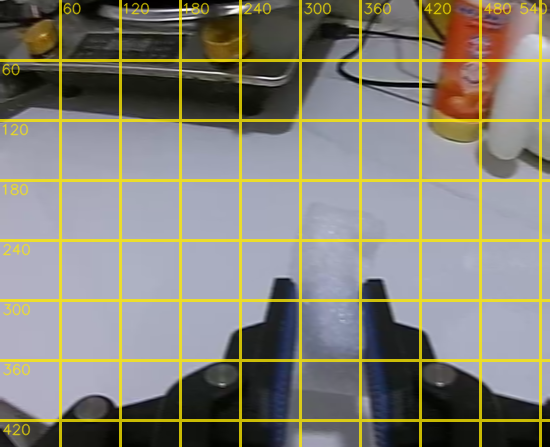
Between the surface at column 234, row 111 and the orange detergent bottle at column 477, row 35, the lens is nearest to the orange detergent bottle at column 477, row 35.
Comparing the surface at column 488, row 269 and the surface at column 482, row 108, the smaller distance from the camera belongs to the surface at column 488, row 269.
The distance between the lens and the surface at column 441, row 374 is 0.076 m.
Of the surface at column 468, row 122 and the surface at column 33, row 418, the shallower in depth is the surface at column 33, row 418.
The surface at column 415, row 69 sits 0.494 m from the camera.
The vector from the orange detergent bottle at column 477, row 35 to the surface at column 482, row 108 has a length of 0.070 m.
